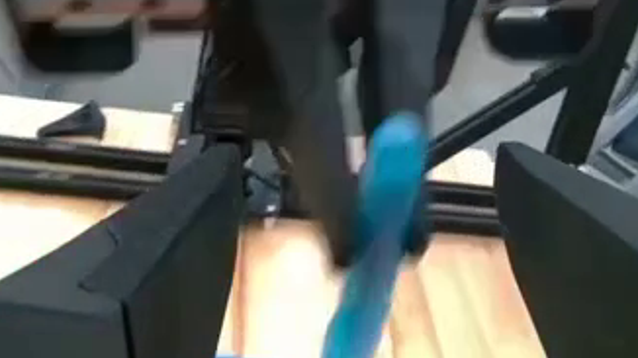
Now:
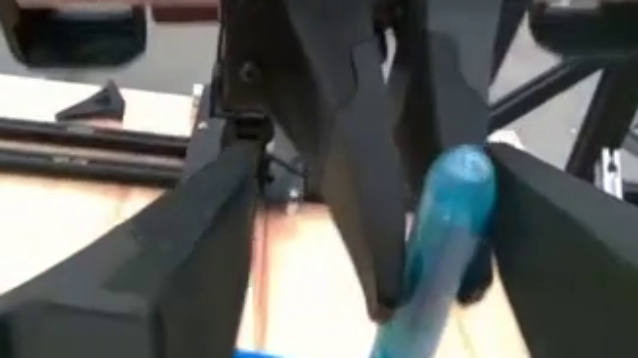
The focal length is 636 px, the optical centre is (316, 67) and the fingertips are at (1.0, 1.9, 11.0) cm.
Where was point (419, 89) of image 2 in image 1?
[372, 81]
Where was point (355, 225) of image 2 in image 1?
[316, 204]
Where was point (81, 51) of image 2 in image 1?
[81, 58]
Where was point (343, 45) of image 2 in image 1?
[306, 46]
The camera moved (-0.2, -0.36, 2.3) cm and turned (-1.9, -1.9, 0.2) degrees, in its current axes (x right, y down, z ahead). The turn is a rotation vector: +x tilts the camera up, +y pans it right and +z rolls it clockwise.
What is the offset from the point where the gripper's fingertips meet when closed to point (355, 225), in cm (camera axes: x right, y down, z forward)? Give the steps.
In image 1: (316, 204)
Lens distortion: small
Without the rotation = (316, 204) rotated by (1.9, 1.9, -0.2) degrees = (337, 182)
Parallax in y = 182 - 225 = -43 px
Pixels from centre = 182 - 67 = 115 px
Depth = (focal length * move down - pixels from centre * move ahead) / parallax = (636 * (-0.36) - 115 * 2.3) / (-43) = (-228.96 - 264.5) / (-43) = -493.46 / (-43) = 11.5 cm
Right of the camera = (x - centre x) * depth / focal length = (355 - 316) * 11.5 / 636 = 0.7 cm
Down from the camera = (y - centre y) * depth / focal length = (225 - 67) * 11.5 / 636 = 2.9 cm
Offset = (right, down, depth) - fingertips = (0.7, 2.9, 11.5) - (1.0, 1.9, 11.0) = (-0.3, 1.0, 0.5) cm
Is that point where the fingertips would close? maybe
